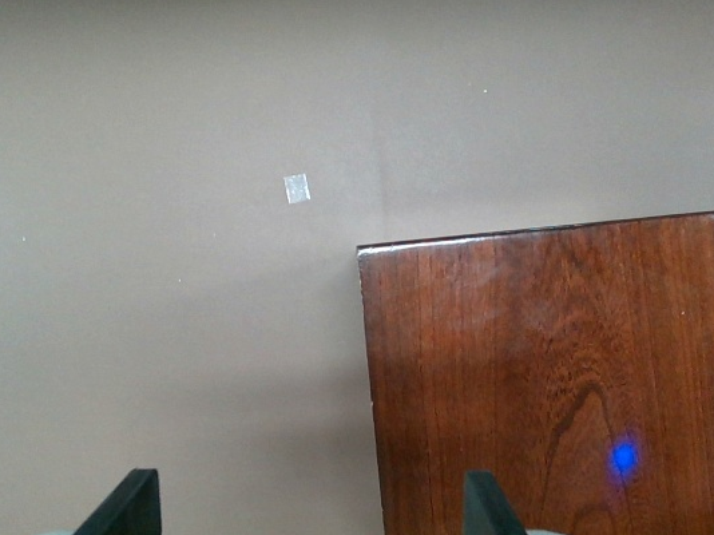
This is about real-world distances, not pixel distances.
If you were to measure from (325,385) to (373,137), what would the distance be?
27.9 centimetres

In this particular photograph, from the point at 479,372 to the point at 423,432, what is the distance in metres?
0.06

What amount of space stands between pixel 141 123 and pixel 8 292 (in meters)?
0.24

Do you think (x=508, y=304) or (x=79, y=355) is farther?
(x=79, y=355)

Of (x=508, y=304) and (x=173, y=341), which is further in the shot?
(x=173, y=341)

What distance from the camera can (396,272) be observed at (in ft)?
1.19

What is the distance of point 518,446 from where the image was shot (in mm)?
366

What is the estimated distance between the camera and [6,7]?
0.57 metres

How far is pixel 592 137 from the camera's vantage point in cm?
57.2

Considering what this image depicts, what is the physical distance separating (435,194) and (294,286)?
0.603 ft

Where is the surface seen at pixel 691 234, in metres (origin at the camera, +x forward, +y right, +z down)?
(0.365, 0.232, -0.022)

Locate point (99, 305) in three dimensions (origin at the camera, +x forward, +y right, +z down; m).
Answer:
(0.573, -0.291, 0.043)

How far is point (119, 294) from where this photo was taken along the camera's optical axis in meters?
0.57

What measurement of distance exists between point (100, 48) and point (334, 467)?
0.53m

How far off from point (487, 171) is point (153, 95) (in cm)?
37.5

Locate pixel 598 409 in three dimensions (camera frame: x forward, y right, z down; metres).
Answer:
(0.366, 0.171, 0.101)

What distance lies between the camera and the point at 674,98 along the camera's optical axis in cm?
57.1

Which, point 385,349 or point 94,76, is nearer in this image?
point 385,349

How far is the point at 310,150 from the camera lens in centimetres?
57.1

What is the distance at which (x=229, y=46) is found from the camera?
1.870 feet

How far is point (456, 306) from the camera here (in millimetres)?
364
